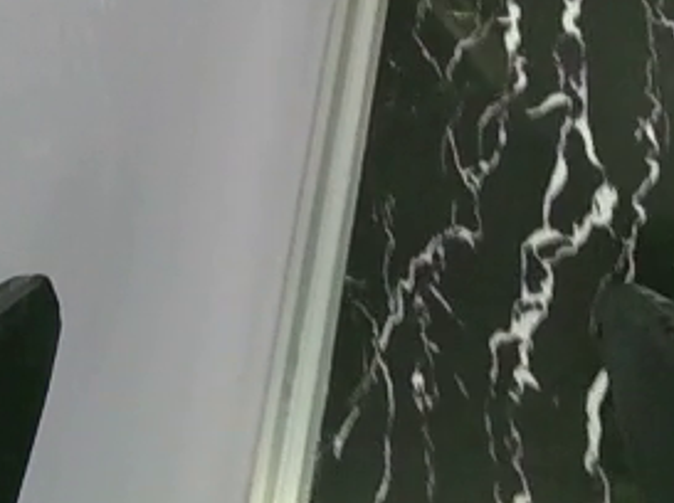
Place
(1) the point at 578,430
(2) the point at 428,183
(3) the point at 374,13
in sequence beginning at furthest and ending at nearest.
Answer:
(3) the point at 374,13 → (2) the point at 428,183 → (1) the point at 578,430

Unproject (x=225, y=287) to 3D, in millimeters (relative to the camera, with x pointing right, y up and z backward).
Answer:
(-63, -20, -551)

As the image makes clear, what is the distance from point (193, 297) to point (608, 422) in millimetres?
224

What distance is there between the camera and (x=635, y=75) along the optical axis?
493mm

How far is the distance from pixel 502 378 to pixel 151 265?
0.187 meters

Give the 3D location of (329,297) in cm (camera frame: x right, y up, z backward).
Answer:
(-0.4, -2.5, -55.1)

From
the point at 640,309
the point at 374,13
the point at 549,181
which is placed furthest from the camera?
the point at 374,13

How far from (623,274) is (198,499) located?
0.843 ft

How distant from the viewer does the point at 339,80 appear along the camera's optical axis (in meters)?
0.589

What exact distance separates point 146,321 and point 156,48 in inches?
5.51

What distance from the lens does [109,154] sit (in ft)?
1.515

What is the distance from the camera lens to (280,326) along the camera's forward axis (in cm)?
56.6

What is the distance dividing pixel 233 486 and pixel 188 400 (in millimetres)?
58

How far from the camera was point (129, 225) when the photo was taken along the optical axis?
47.8 centimetres

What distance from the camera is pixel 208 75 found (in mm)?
525

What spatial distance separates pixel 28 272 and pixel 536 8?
0.998ft

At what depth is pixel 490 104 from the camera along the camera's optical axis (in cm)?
52.7

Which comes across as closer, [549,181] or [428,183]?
[549,181]

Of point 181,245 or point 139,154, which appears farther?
point 181,245

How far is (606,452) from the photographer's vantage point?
45.8 cm

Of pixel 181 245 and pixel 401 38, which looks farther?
pixel 401 38

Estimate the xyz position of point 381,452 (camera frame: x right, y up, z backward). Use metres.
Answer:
(0.023, -0.104, -0.511)

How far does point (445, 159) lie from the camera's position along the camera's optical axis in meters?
0.533
